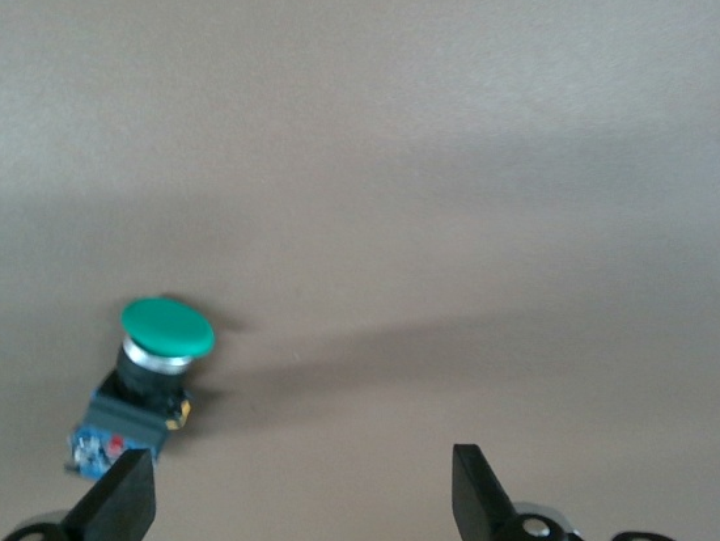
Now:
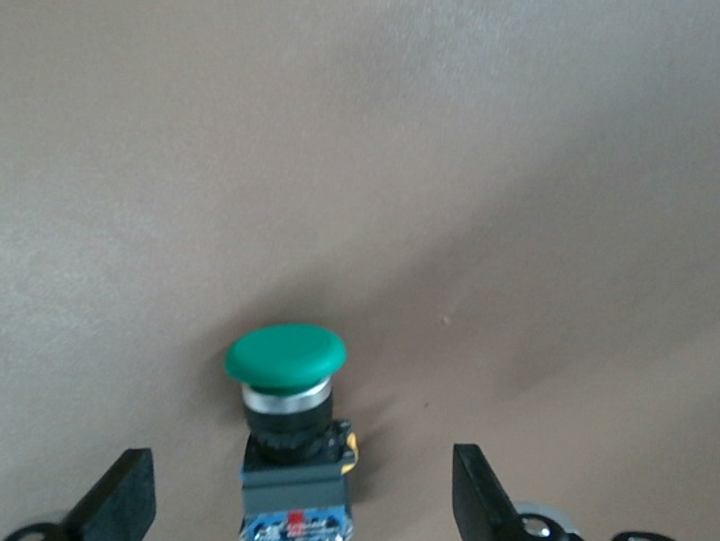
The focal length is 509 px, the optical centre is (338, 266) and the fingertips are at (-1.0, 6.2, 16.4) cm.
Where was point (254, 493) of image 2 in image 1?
[96, 411]
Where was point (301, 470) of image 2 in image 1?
[138, 411]
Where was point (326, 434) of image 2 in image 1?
[169, 395]
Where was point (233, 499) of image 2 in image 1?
[77, 408]
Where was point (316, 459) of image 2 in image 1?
[153, 408]
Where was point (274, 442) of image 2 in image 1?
[128, 382]
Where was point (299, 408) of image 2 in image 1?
[159, 369]
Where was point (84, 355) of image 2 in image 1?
[19, 250]
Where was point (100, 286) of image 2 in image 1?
[59, 207]
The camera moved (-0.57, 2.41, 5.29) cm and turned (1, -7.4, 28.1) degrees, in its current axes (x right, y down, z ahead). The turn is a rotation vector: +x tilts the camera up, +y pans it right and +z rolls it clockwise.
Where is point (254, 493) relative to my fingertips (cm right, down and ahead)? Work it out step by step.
Match in image 1: (96, 411)
Lens distortion: small
With the camera's turn undone = (96, 411) rotated by (-1, 7.4, -28.1) degrees = (262, 493)
Parallax in x = 262 - 254 = 8 px, too small to triangulate
Depth ≈ 16.4 cm
Right of the camera = (x - centre x) × depth / focal length = (254 - 338) × 16.4 / 509 = -2.7 cm
Down from the camera = (y - centre y) × depth / focal length = (493 - 266) × 16.4 / 509 = 7.3 cm
Offset = (right, down, depth) - fingertips = (-2.7, 7.3, 16.4) - (-1.0, 6.2, 16.4) = (-1.7, 1.1, 0.0) cm
If I closed now, would that point be between the fingertips? maybe
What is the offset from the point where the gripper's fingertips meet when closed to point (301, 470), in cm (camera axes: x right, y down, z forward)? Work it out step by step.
Match in image 1: (138, 411)
Lens distortion: small
With the camera's turn undone = (138, 411) rotated by (-1, 7.4, -28.1) degrees = (297, 476)
Parallax in y = 476 - 470 = 6 px, too small to triangulate
Depth ≈ 16.4 cm
Right of the camera = (x - centre x) × depth / focal length = (301 - 338) × 16.4 / 509 = -1.2 cm
Down from the camera = (y - centre y) × depth / focal length = (470 - 266) × 16.4 / 509 = 6.6 cm
Offset = (right, down, depth) - fingertips = (-1.2, 6.6, 16.4) - (-1.0, 6.2, 16.4) = (-0.2, 0.4, 0.0) cm
If I closed now, would that point be between the fingertips? yes
